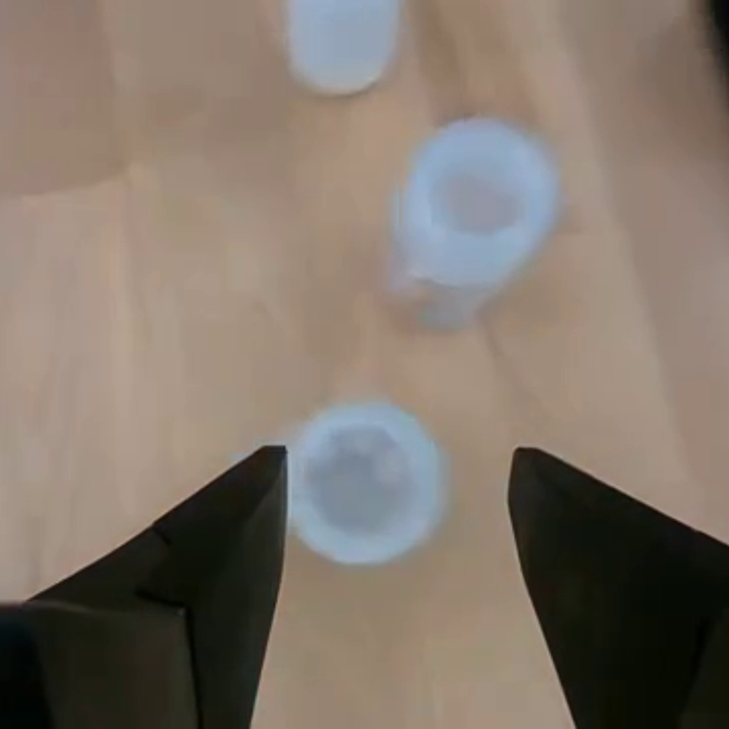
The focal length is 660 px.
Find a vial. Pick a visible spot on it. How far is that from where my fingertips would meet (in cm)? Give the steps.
Where the fingertips would meet: at (400, 485), depth: about 11.0 cm
Vial: at (476, 211), depth: about 13.2 cm
Ahead = object depth - fingertip depth = 13.2 - 11.0 = 2.2 cm
Right of the fingertips: about 1.8 cm
Down from the fingertips: about -5.1 cm
Straight-line distance = sqrt(ahead^2 + right^2 + down^2) = sqrt(2.2^2 + 1.8^2 + (-5.1)^2) = 5.8 cm
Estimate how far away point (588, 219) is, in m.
0.199
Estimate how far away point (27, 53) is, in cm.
20.2
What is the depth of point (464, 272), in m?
0.136
